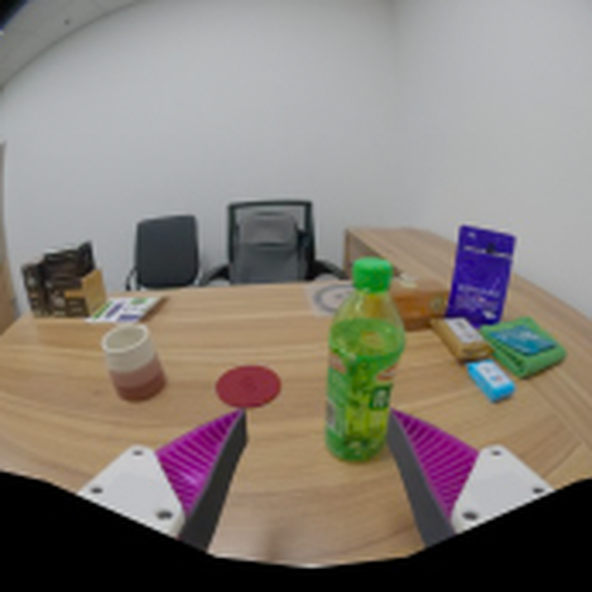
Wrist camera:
- Where in the image can you see the purple box?
- 484,268
- Point to the wooden tabletop, then give the depth in millimeters.
- 272,463, 272 mm
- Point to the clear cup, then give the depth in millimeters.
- no clear cup in view
- What is the true 3D distance from the spot at 135,470 to the spot at 350,63?
- approximately 2002 mm
